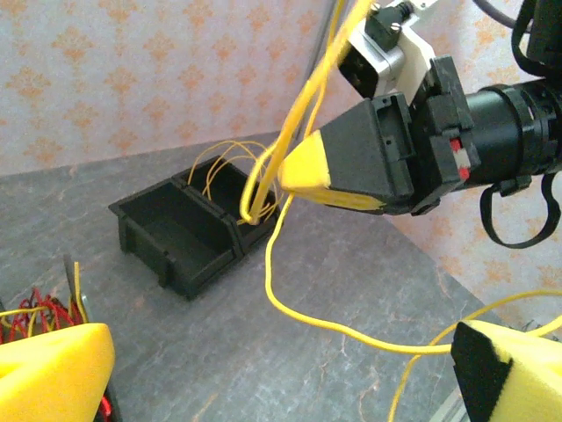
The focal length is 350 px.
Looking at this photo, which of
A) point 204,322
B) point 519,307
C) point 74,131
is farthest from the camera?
point 519,307

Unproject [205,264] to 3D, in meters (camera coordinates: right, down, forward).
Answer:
(-0.117, 0.086, 0.572)

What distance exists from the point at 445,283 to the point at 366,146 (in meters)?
0.607

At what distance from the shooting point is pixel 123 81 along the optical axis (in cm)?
63.1

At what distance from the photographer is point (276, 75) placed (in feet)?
2.807

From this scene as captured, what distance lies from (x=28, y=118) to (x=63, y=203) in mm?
151

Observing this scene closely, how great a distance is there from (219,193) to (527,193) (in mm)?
582

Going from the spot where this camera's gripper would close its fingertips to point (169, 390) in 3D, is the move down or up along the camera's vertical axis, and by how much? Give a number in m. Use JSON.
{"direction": "down", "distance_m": 0.184}

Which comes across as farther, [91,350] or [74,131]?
[74,131]

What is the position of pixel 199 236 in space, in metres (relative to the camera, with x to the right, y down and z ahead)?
(-0.134, 0.044, 0.601)

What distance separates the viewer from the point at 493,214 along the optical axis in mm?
684

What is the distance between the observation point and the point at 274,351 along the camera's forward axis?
0.494 metres

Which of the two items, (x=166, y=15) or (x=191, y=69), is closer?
(x=166, y=15)

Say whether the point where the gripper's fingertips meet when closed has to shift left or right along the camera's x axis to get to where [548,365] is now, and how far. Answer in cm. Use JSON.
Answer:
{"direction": "right", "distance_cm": 5.2}

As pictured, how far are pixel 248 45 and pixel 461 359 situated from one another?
0.782m

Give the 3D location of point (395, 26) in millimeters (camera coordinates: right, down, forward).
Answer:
(71, -111, 206)

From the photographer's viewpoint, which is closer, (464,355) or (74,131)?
(464,355)

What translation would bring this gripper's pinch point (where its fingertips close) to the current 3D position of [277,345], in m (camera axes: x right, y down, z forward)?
(-0.001, 0.160, 0.407)

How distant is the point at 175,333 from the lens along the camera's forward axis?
0.475 m

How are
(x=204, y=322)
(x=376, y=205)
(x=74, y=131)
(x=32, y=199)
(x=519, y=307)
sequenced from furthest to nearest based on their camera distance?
1. (x=519, y=307)
2. (x=74, y=131)
3. (x=32, y=199)
4. (x=204, y=322)
5. (x=376, y=205)

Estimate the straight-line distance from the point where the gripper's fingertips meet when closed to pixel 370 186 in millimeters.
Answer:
116

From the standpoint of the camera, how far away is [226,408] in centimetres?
42.3

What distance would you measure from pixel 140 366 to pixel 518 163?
1.469 ft

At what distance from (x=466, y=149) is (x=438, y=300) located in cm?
57.1

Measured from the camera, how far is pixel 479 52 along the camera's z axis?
2.072 ft

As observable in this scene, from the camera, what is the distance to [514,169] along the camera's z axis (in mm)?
191

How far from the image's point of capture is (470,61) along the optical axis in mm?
645
